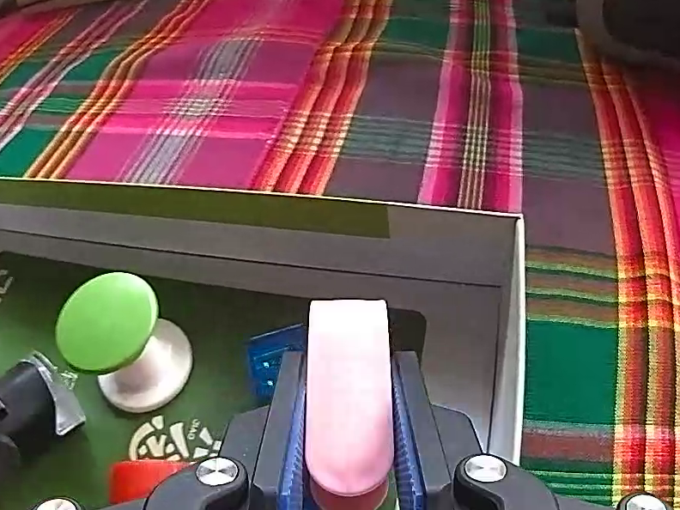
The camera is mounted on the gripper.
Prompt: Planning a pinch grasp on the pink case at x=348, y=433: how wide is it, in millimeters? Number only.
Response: 17

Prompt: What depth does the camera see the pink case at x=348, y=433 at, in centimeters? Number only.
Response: 10.1

